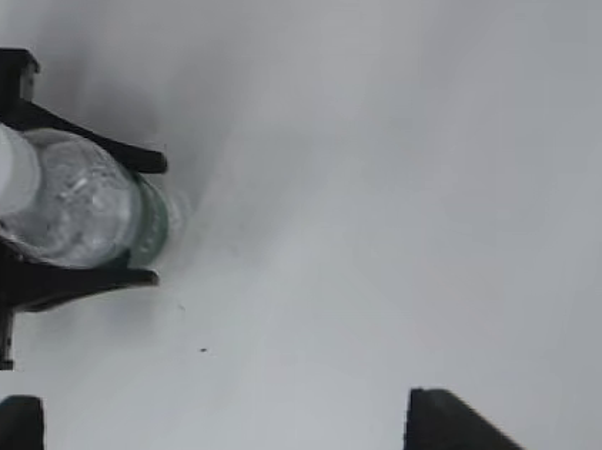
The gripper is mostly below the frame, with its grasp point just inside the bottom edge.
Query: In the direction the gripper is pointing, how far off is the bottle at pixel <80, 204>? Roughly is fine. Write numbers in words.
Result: eight inches
